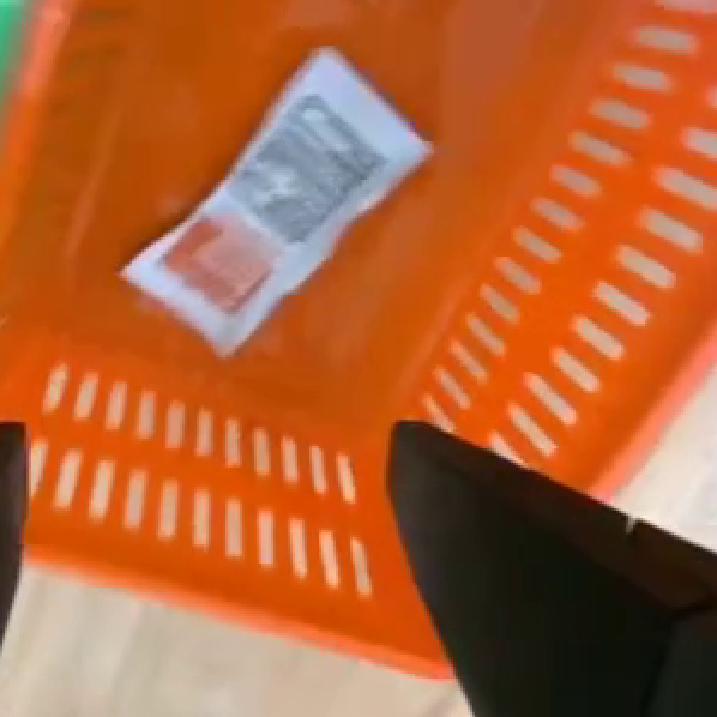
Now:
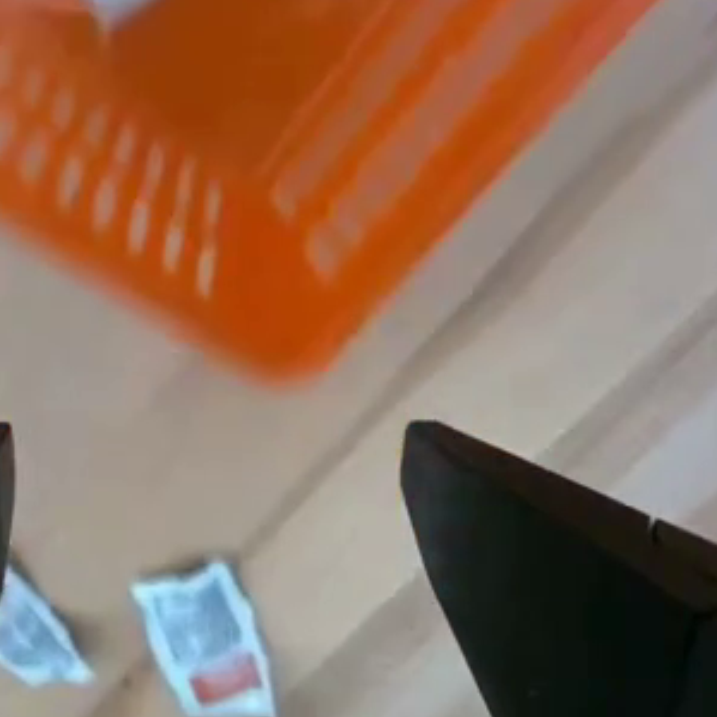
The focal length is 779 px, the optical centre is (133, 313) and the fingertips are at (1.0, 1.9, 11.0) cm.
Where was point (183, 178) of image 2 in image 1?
[315, 464]
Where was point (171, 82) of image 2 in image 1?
[286, 380]
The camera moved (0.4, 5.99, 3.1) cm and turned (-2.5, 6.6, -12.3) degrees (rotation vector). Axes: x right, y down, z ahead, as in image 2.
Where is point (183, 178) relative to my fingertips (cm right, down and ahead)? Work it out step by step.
In image 1: (315, 464)
Lens distortion: small
With the camera's turn undone = (315, 464) rotated by (2.5, -6.6, 12.3) degrees = (190, 452)
Disparity in y = 452 - 178 = 274 px
Pixels from centre = 452 - 313 = 139 px
Depth = (focal length * move down - pixels from centre * move ahead) / disparity = (779 * 5.99 - 139 * 3.1) / 274 = (4666.21 - 430.9) / 274 = 4235.31 / 274 = 15.5 cm
Right of the camera = (x - centre x) * depth / focal length = (183 - 133) * 15.5 / 779 = 1.0 cm
Down from the camera = (y - centre y) * depth / focal length = (178 - 313) * 15.5 / 779 = -2.7 cm
Offset = (right, down, depth) - fingertips = (1.0, -2.7, 15.5) - (1.0, 1.9, 11.0) = (0.0, -4.6, 4.5) cm
Between the fingers? no
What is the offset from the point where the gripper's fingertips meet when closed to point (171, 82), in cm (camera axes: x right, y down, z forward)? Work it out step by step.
In image 1: (286, 380)
Lens distortion: small
With the camera's turn undone = (286, 380) rotated by (2.5, -6.6, 12.3) degrees = (181, 366)
Disparity in y = 366 - 82 = 284 px
Pixels from centre = 366 - 313 = 53 px
Depth = (focal length * move down - pixels from centre * move ahead) / disparity = (779 * 5.99 - 53 * 3.1) / 284 = (4666.21 - 164.3) / 284 = 4501.91 / 284 = 15.9 cm
Right of the camera = (x - centre x) * depth / focal length = (171 - 133) * 15.9 / 779 = 0.8 cm
Down from the camera = (y - centre y) * depth / focal length = (82 - 313) * 15.9 / 779 = -4.7 cm
Offset = (right, down, depth) - fingertips = (0.8, -4.7, 15.9) - (1.0, 1.9, 11.0) = (-0.2, -6.6, 4.9) cm
Between the fingers? no
